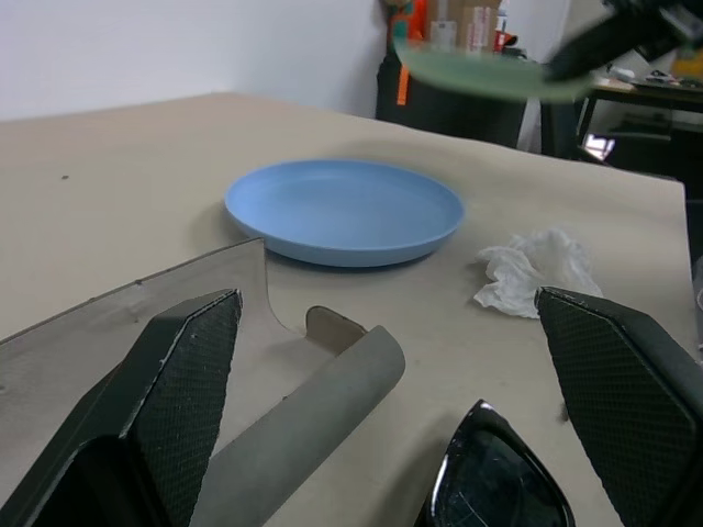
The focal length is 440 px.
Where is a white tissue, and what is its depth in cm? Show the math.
Location: (543, 258)
Edges: (478, 293), (587, 256)
Size in the image = √((587 − 478)² + (293 − 256)²) = 115 px
True size ≈ 7.7 cm
Distance from the camera = focal length × true size / size in the image = 440 × 7.7 / 115 = 29.5 cm
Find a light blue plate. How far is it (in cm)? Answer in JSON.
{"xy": [327, 213], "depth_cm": 36.3}
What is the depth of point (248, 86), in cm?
90.7
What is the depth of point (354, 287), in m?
0.275
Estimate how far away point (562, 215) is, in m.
0.400
